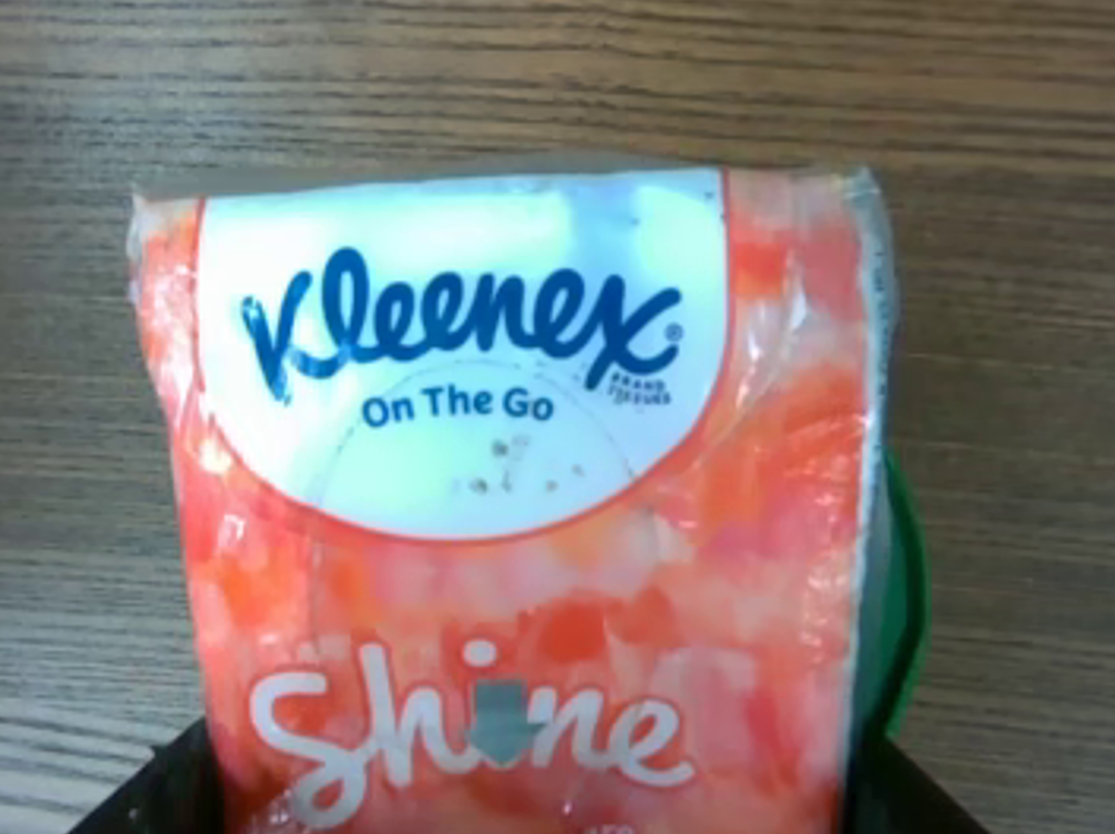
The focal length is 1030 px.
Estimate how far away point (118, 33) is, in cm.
18.1
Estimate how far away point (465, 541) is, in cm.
7.1
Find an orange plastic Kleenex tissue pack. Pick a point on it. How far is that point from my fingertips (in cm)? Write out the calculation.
Where the fingertips would meet: at (520, 773), depth ≈ 9.5 cm
Orange plastic Kleenex tissue pack: at (525, 567), depth ≈ 7.1 cm
Forward = object depth − fingertip depth = 7.1 − 9.5 = -2.4 cm
Right of the fingertips ≈ 0.1 cm
Down from the fingertips ≈ -2.3 cm
Total distance = √(forward² + right² + down²) = √((-2.4)² + 0.1² + (-2.3)²) = 3.3 cm
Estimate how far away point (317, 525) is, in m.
0.07
